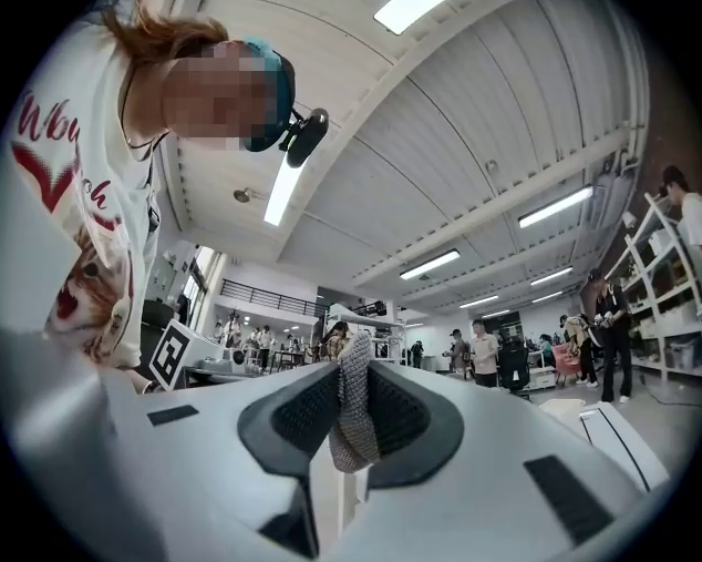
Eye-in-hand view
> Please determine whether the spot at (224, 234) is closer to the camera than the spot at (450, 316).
Yes
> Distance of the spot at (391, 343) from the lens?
389 cm.
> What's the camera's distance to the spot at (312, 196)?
It's about 210 cm away.
